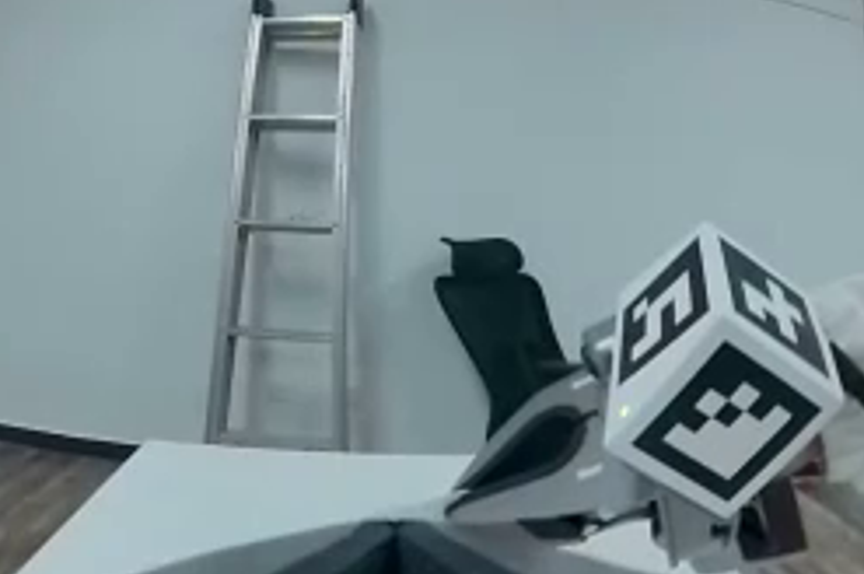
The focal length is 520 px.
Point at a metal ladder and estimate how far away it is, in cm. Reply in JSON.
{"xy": [292, 225], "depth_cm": 162.5}
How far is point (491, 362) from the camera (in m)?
1.471
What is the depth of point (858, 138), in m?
1.728
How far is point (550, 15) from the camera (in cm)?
171.0
